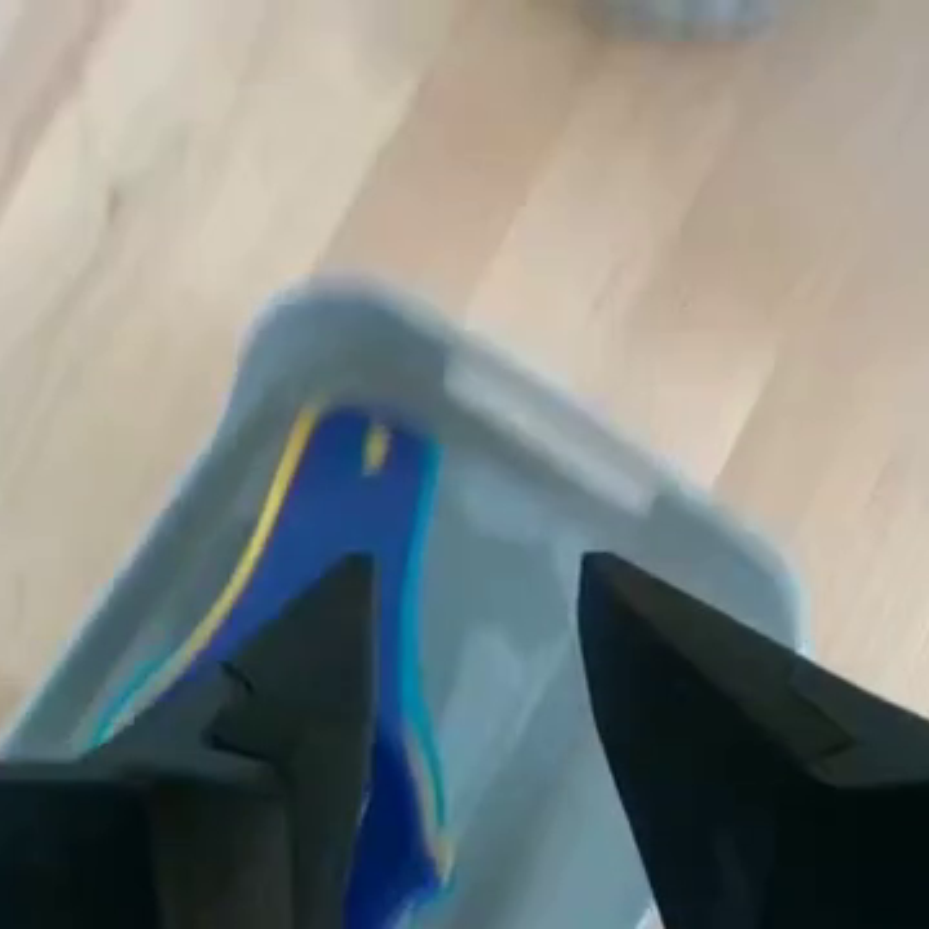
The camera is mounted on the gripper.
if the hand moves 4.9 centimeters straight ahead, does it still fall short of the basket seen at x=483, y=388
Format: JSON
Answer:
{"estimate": true}
